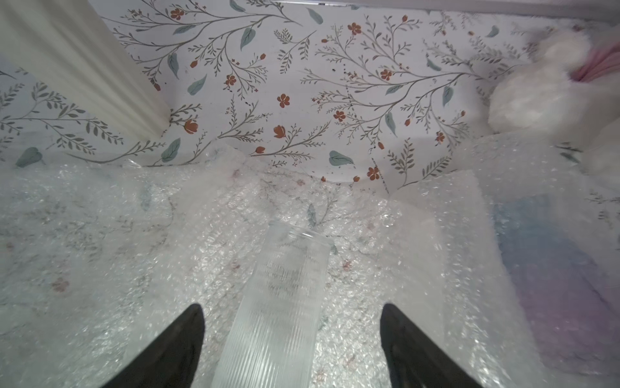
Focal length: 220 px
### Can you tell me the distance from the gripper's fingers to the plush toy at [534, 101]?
Distance from the claw tips to the plush toy at [534, 101] is estimated at 0.320 meters.

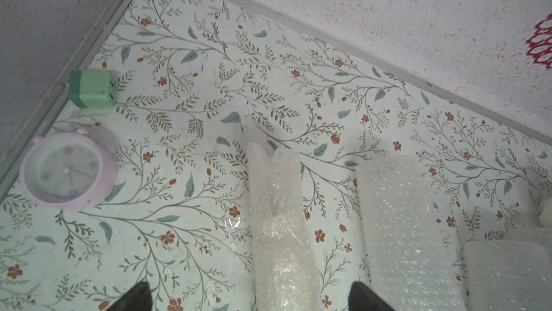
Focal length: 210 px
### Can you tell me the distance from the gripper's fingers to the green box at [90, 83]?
Distance from the claw tips to the green box at [90, 83] is estimated at 0.322 meters.

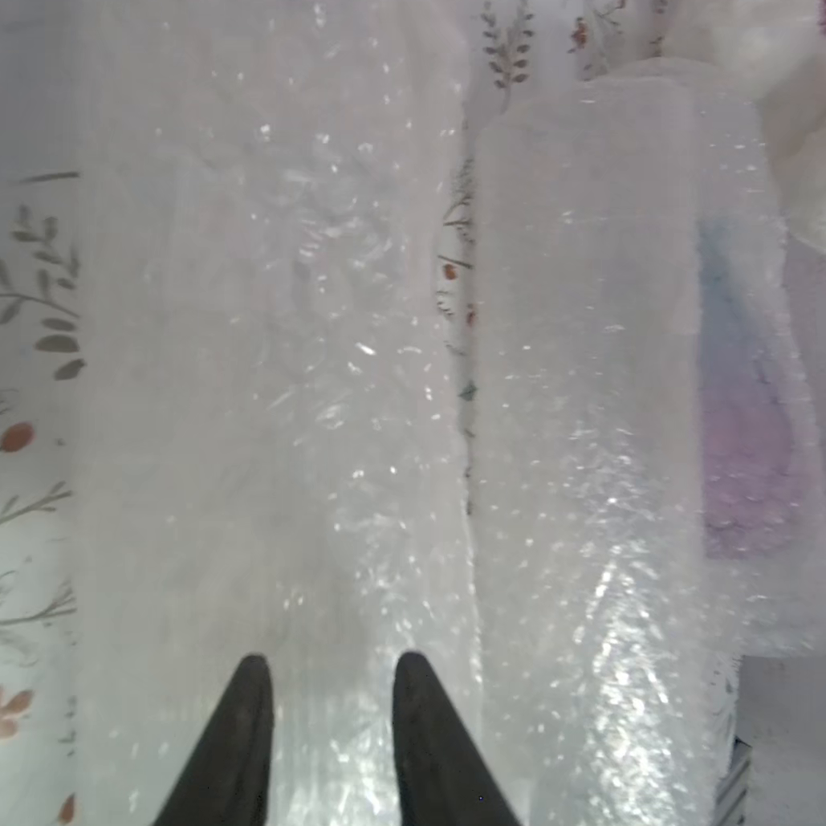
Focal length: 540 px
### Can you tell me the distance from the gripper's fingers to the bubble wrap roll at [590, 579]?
Distance from the claw tips to the bubble wrap roll at [590, 579] is estimated at 0.124 meters.

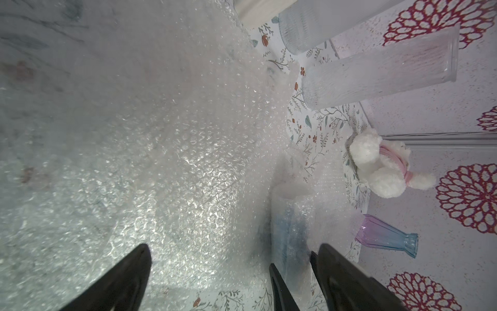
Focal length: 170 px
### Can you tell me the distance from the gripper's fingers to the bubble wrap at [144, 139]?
Distance from the claw tips to the bubble wrap at [144, 139] is estimated at 0.140 meters.

